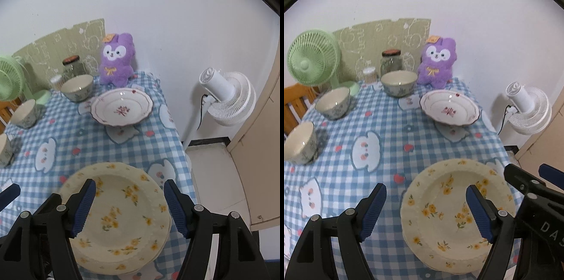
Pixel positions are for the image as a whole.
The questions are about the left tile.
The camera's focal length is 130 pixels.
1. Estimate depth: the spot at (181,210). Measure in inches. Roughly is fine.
3
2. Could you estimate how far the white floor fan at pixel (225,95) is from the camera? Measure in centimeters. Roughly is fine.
47
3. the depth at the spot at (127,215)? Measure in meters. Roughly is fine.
0.21
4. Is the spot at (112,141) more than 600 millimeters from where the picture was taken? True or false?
False
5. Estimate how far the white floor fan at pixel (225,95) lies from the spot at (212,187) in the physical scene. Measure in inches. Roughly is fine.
32
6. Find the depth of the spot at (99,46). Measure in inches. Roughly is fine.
17
